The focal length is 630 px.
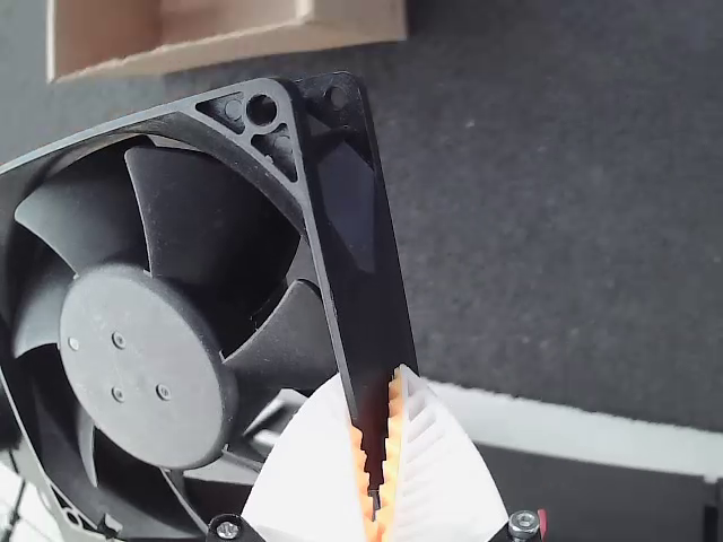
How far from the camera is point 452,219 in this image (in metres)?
0.296

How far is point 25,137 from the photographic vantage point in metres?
0.440

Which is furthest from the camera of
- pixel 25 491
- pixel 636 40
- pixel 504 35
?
pixel 25 491

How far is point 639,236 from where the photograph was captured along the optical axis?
0.256 meters

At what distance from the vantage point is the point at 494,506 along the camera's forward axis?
0.349ft

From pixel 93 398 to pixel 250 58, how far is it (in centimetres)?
22.6

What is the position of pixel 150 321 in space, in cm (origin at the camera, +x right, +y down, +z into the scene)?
(-5.1, 0.9, 13.8)

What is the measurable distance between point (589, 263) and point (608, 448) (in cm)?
9.8

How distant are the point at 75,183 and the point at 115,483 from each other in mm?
100

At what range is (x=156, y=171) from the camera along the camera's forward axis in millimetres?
131

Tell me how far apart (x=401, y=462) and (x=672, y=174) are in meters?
0.196

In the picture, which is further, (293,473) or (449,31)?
(449,31)

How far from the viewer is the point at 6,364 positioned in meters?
0.165

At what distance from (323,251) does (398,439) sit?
1.60 inches

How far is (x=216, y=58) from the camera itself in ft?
0.971

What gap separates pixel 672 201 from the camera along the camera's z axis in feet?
0.802

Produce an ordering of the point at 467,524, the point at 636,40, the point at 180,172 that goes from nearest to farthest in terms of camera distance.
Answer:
the point at 467,524, the point at 180,172, the point at 636,40

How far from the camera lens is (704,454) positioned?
0.865ft

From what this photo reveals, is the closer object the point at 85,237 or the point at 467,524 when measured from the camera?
the point at 467,524

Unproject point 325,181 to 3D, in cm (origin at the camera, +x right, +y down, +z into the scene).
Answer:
(-0.9, -2.0, 12.1)

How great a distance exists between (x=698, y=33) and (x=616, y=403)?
184 mm

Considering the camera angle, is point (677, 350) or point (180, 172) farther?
point (677, 350)

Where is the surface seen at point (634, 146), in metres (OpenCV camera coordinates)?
(0.116, -0.061, 0.246)
